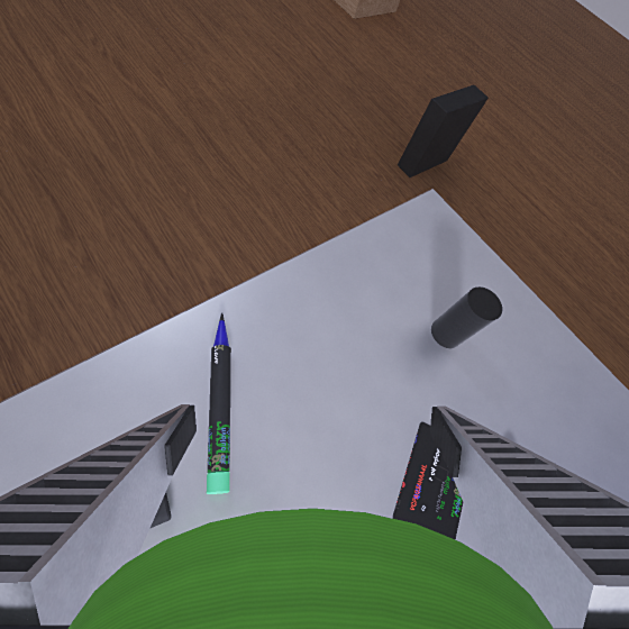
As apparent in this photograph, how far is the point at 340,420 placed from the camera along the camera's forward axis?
0.325 metres

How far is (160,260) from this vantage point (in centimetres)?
134.1

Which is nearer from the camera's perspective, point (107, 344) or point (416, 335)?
point (416, 335)

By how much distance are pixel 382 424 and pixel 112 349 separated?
0.772 ft

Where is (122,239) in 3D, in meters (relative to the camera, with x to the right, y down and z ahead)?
(-0.680, -0.265, 1.344)

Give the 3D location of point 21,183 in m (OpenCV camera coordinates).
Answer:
(-1.047, -0.468, 1.355)

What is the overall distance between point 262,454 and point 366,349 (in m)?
0.134

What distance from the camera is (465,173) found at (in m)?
1.949

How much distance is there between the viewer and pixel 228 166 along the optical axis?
1609mm

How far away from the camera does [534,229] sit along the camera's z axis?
1869 mm

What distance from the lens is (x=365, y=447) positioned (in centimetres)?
31.9

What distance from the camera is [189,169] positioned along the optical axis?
61.27 inches

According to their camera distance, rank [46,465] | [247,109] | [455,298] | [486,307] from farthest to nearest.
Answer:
[247,109] > [455,298] > [486,307] > [46,465]

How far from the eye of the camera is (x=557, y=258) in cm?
181.1

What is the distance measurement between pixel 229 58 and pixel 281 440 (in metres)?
2.199

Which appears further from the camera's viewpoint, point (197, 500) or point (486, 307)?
point (486, 307)

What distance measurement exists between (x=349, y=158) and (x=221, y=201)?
67.5cm
